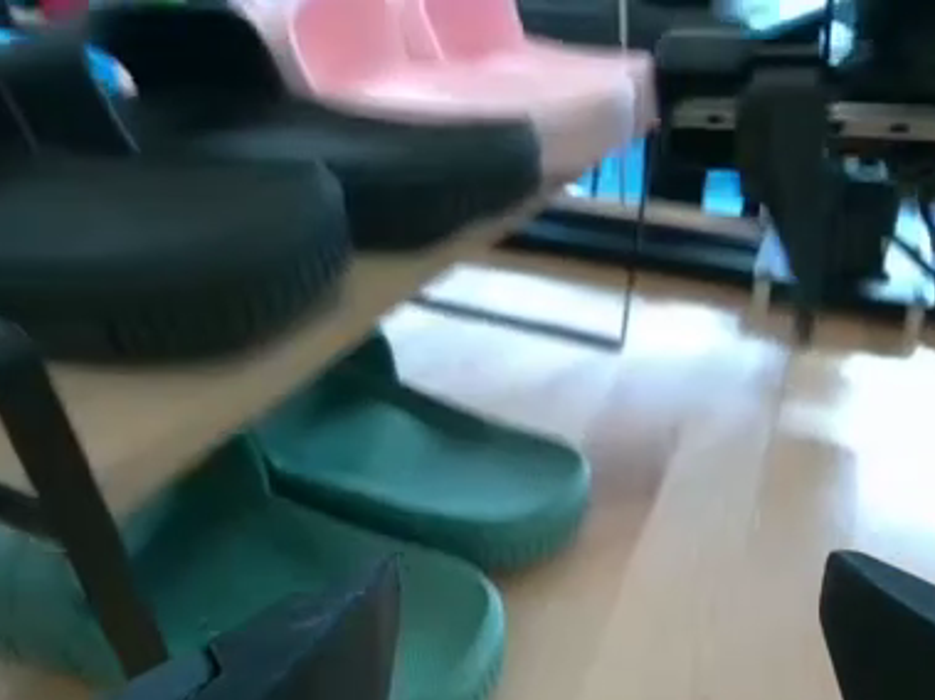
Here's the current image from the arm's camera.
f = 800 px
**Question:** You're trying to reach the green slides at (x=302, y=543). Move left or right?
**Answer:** That's left.

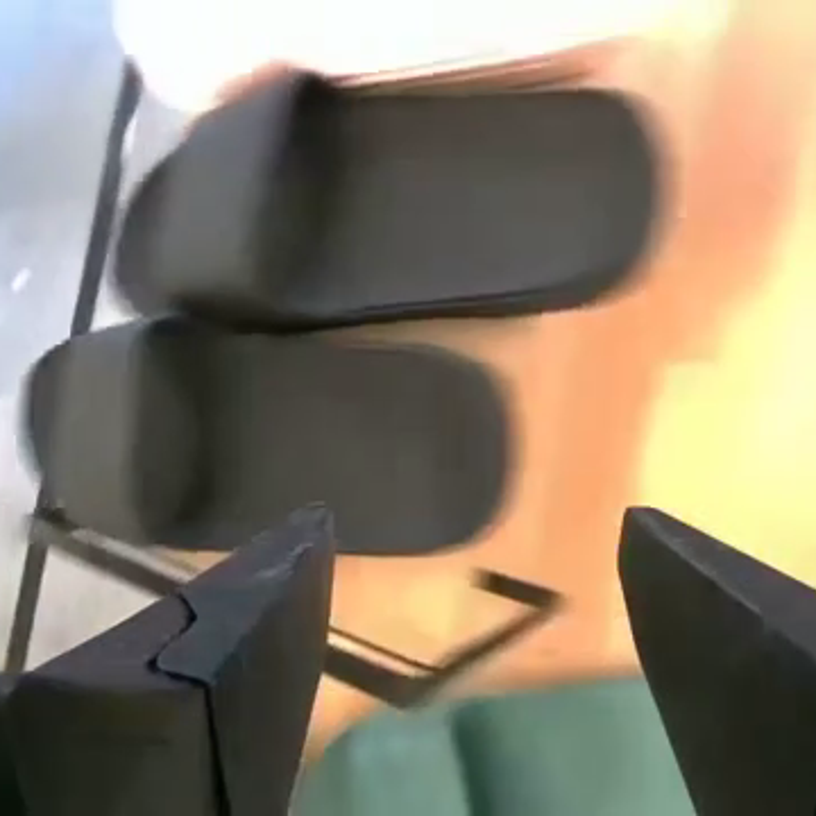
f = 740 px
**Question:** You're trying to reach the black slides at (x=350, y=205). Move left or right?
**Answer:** That's left.

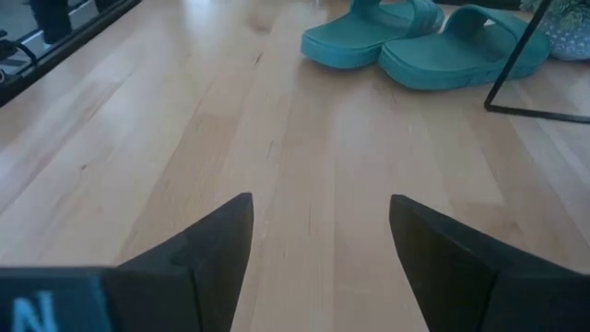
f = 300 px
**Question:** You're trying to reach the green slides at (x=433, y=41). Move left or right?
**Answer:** That's right.

